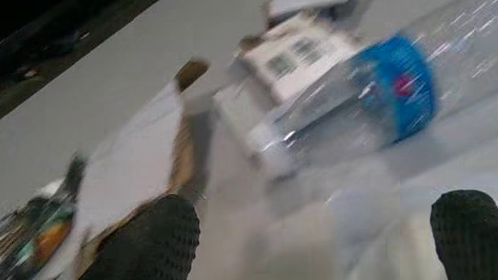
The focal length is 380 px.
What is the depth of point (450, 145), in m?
0.190
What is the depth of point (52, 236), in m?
0.244
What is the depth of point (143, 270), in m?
0.066
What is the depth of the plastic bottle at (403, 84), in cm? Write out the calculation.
Real span ~ 4.5 cm
Edges: (382, 43), (424, 125)
Apparent span = sqrt((424 - 382)**2 + (125 - 43)**2) = 92 px
Depth = focal length * real span / apparent span = 380 * 4.5 / 92 = 18.6 cm
